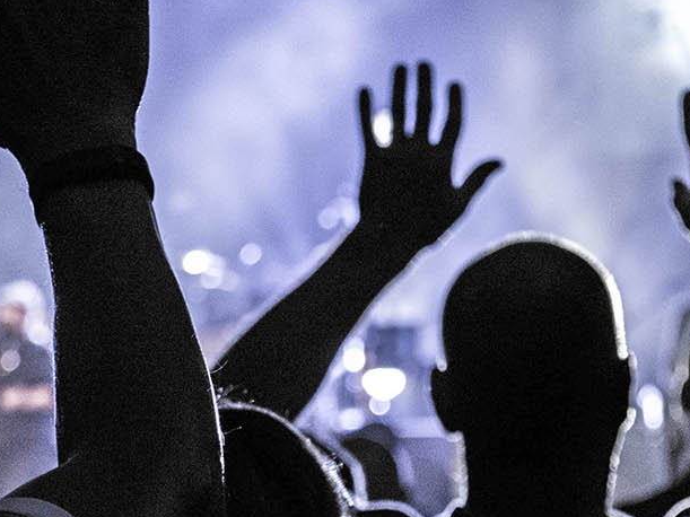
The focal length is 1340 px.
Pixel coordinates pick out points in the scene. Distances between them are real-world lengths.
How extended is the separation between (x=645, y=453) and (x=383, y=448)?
5.22 metres

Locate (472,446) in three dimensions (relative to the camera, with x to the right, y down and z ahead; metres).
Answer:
(0.16, 0.24, 1.69)

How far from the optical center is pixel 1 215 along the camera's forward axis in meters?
12.4

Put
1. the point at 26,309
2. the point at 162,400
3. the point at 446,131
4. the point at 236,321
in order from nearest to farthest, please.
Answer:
the point at 162,400
the point at 446,131
the point at 26,309
the point at 236,321

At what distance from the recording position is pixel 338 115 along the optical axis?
13752 millimetres

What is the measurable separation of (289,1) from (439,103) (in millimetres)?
1849

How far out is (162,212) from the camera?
13830 millimetres

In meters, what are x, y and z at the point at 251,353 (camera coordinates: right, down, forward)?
(-0.12, 0.12, 1.76)

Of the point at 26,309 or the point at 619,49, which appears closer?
the point at 26,309

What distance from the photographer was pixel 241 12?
44.1 feet

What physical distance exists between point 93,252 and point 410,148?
1.28m

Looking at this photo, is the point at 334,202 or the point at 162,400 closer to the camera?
the point at 162,400

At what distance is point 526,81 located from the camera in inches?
522

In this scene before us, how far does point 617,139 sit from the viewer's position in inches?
516

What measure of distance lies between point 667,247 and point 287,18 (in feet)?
14.4

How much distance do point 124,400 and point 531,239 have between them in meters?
1.04

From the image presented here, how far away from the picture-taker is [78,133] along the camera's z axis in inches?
35.1

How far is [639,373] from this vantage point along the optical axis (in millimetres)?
12427

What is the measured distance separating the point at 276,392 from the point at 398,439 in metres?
6.21

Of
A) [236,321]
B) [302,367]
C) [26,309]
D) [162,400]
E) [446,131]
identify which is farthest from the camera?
[236,321]

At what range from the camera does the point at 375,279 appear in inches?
75.8

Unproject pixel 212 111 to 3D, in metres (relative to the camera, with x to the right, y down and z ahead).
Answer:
(-1.36, -1.51, 13.75)

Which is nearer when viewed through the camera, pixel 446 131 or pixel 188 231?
pixel 446 131
